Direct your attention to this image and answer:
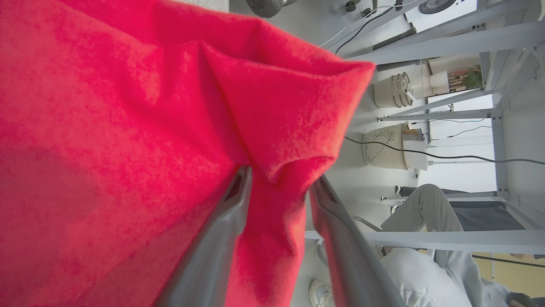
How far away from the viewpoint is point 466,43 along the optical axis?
492 millimetres
